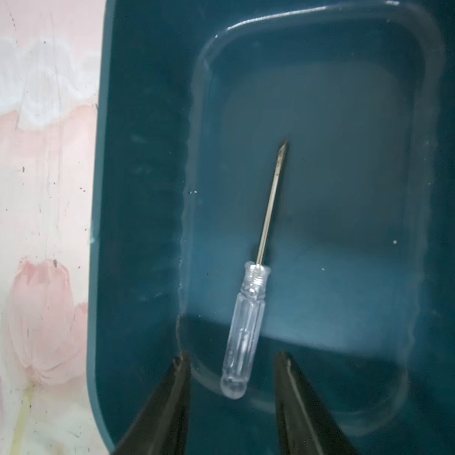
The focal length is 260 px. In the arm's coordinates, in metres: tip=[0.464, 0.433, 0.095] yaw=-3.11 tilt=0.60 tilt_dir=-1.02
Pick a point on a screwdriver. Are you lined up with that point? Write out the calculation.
Screwdriver: pixel (244, 332)
Where the gripper would land if it went straight down: (265, 316)
Gap right in the picture ≈ -0.012 m
Gap up in the picture ≈ -0.010 m
Picture right, in the arm's axes = (cos(yaw), sin(yaw)) = (cos(-3.11), sin(-3.11)) = (-1.000, -0.032)
Picture up, in the arm's axes = (-sin(yaw), cos(yaw)) = (0.032, -1.000)
Move = gap right × picture right + gap up × picture up = -0.012 × (-1.000, -0.032) + (-0.010) × (0.032, -1.000) = (0.012, 0.010) m
New position = tip + move = (0.464, 0.433) + (0.012, 0.010) = (0.476, 0.443) m
Distance to move = √(0.012² + 0.010²) = 0.016 m
Lined up (within 0.02 m)? 0.016 < 0.02, so yes
